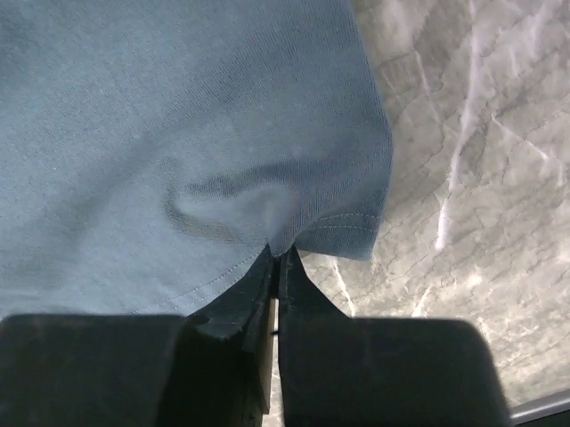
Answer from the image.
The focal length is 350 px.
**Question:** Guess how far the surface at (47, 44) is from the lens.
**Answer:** About 106 mm.

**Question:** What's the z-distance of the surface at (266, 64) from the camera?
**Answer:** About 108 mm.

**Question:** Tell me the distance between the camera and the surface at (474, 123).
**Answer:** About 116 mm.

